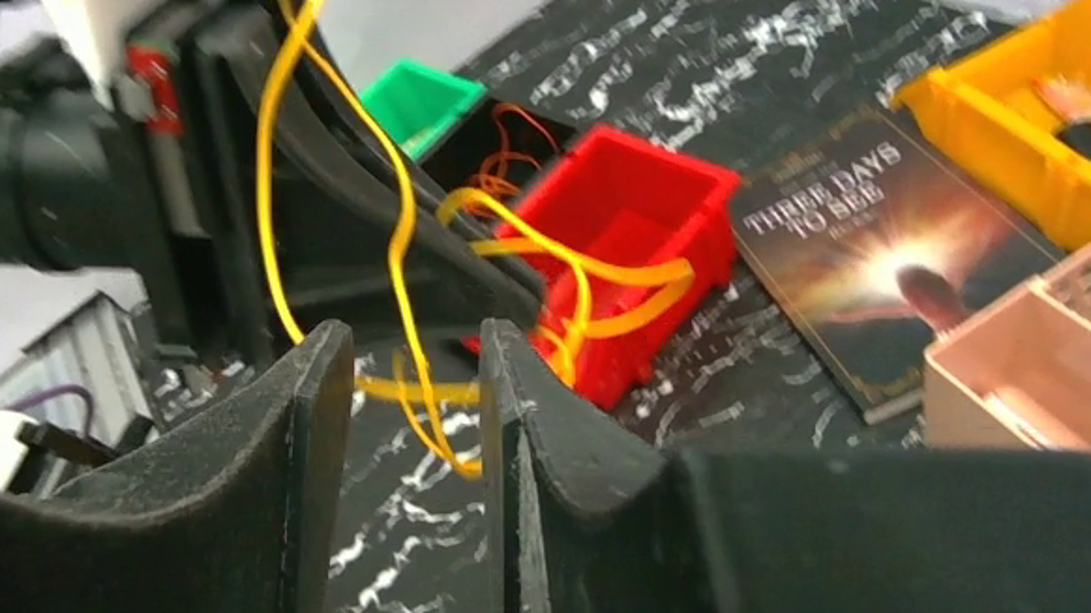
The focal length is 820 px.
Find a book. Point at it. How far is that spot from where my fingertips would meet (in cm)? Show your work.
Where the fingertips would meet: pixel (410, 339), depth ≈ 14.9 cm
Book: pixel (885, 248), depth ≈ 51.5 cm
Forward = object depth - fingertip depth = 51.5 - 14.9 = 36.6 cm
Right of the fingertips ≈ 28.3 cm
Down from the fingertips ≈ -1.4 cm
Straight-line distance = √(forward² + right² + down²) = √(36.6² + 28.3² + (-1.4)²) = 46.3 cm
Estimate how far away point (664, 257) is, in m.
0.49
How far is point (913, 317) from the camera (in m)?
0.48
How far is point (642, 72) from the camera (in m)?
0.74
